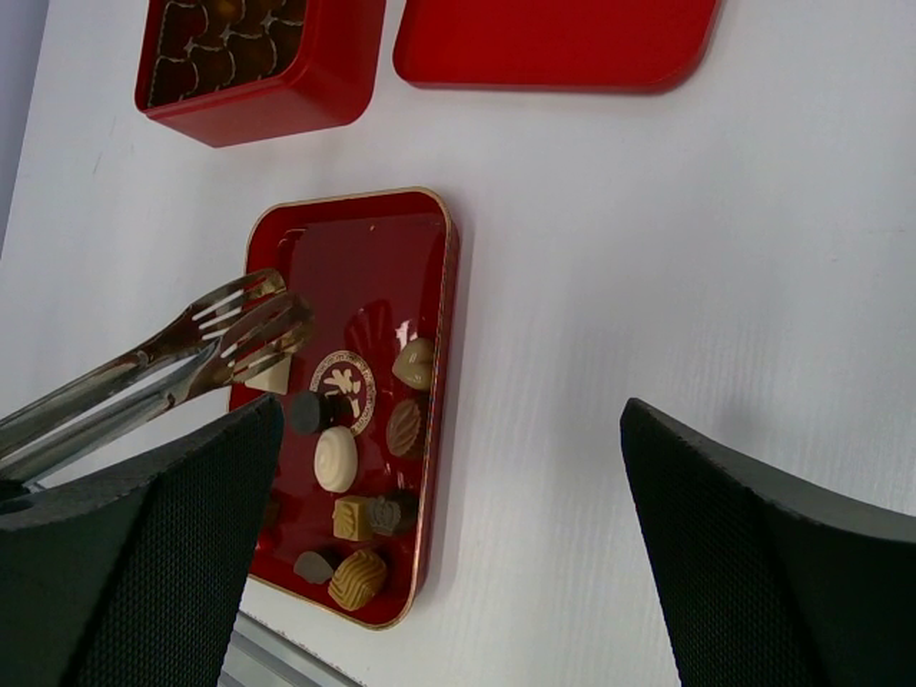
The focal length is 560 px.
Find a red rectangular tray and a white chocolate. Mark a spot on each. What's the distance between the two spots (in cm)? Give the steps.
Red rectangular tray: pixel (322, 92), depth ≈ 34.1 cm
White chocolate: pixel (335, 451), depth ≈ 33.0 cm
Gap across the image ≈ 21.7 cm
Depth gap = 34.1 − 33.0 = 1.1 cm
Straight-line distance = √(gap across the image² + depth gap²) = √(21.7² + 1.1²) = 21.7 cm
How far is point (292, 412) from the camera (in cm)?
35.6
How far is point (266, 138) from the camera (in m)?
0.412
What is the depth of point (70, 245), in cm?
57.0
